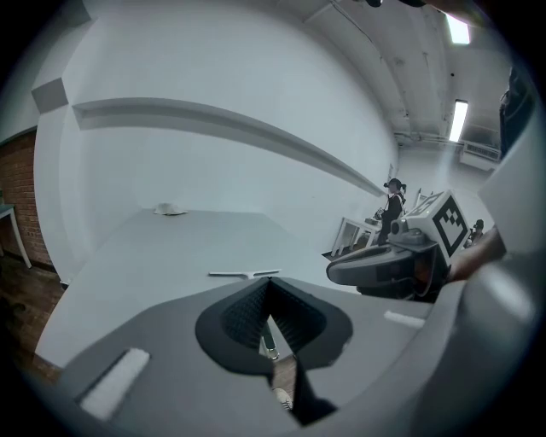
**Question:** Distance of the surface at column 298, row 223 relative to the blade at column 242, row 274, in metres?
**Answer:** 1.170 m.

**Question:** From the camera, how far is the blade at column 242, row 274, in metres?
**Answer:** 0.392 m.

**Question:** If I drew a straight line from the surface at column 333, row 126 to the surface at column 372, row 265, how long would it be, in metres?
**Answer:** 1.603 m.

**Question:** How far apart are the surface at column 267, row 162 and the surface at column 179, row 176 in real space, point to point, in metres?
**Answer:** 0.698 m.

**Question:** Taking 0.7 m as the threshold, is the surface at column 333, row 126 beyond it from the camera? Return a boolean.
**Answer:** True

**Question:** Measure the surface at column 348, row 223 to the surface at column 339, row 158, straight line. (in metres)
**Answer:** 1.303 m.

